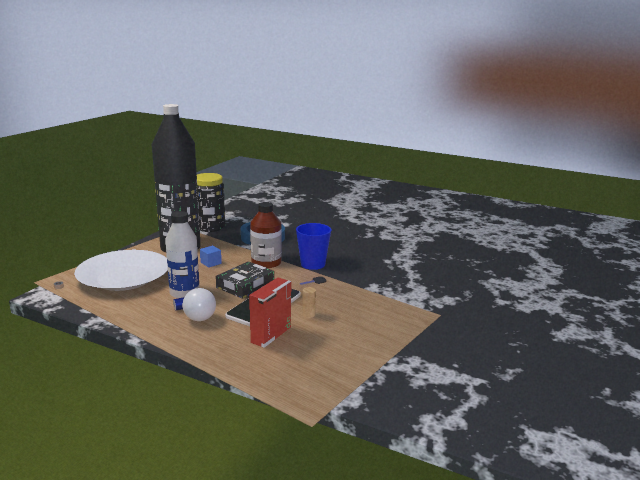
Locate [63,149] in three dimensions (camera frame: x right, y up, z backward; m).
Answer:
(-2.267, 0.800, -5.339)

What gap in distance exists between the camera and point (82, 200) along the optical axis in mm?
4080

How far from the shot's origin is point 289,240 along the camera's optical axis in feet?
4.58

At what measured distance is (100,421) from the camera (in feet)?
6.59

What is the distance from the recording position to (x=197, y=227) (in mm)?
1316

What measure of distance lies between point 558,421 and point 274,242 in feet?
2.08

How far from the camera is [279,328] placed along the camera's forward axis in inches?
39.30

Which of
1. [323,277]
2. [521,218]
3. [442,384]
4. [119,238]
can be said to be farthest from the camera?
[119,238]

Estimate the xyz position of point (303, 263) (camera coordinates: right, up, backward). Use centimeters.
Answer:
(-3.4, -4.9, -125.4)

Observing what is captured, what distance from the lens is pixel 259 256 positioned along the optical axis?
4.074 ft

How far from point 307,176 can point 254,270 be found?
2.478ft

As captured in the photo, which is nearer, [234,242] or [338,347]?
[338,347]

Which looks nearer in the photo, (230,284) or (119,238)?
(230,284)

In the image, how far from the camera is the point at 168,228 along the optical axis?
50.56 inches

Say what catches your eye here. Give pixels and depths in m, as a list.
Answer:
- cup [313, 244]: 1.221 m
- box [244, 279]: 1.139 m

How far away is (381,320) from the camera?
3.481 ft

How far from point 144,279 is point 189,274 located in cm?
12.7

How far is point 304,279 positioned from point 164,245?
0.33 m
